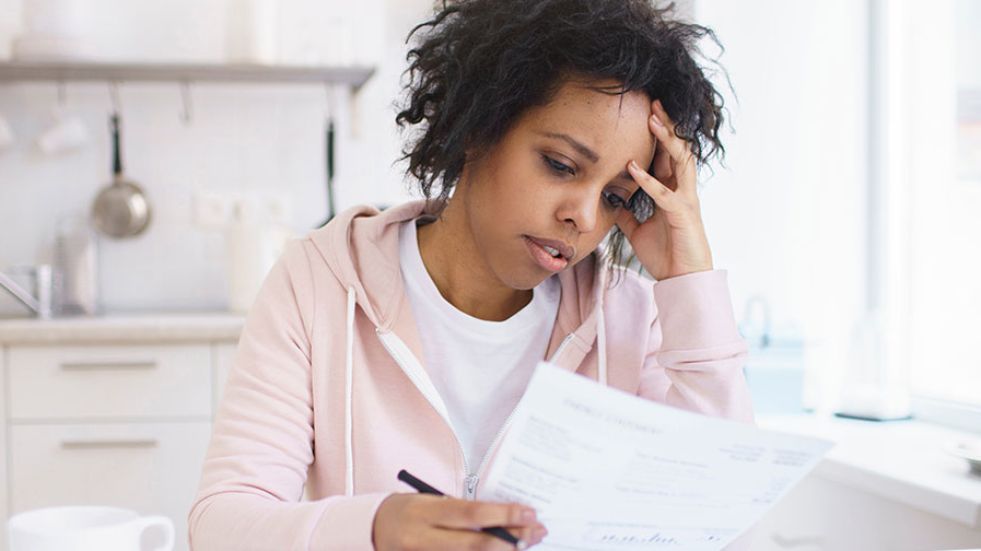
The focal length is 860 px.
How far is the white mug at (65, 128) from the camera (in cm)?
245.9
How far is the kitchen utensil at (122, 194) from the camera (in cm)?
251.8
